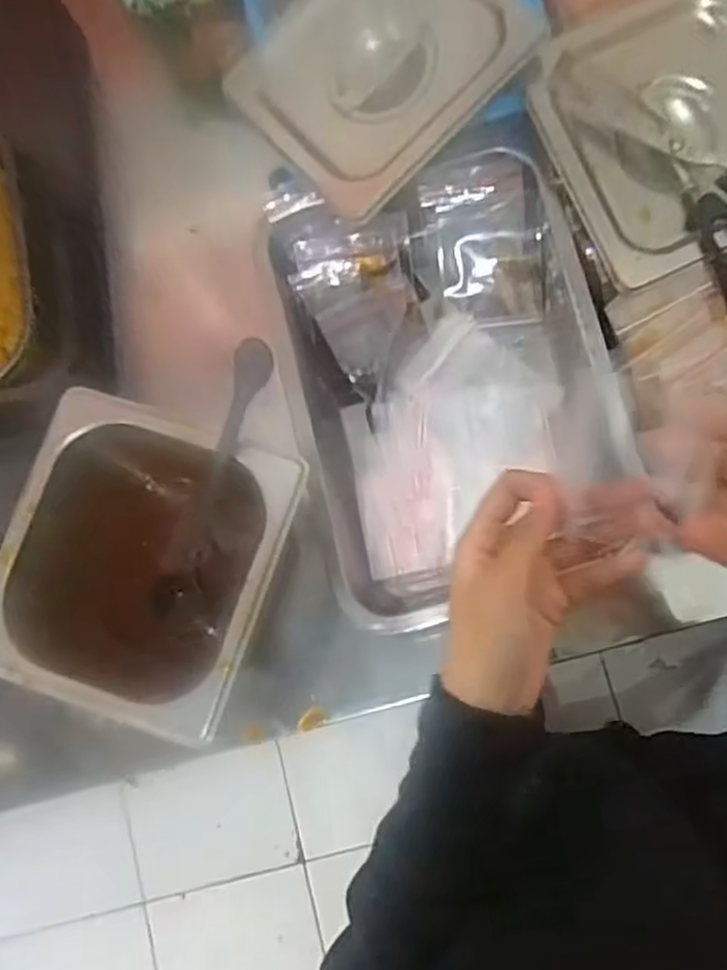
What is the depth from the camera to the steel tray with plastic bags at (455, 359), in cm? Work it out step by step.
Edges: (290, 172), (404, 632)
Actual size across the line of sight ~ 32.3 cm
Apparent size = sqrt((404 - 290)**2 + (632 - 172)**2) = 474 px
Focal length ~ 750 px
Depth = focal length * actual size / apparent size = 750 * 32.3 / 474 = 51.1 cm
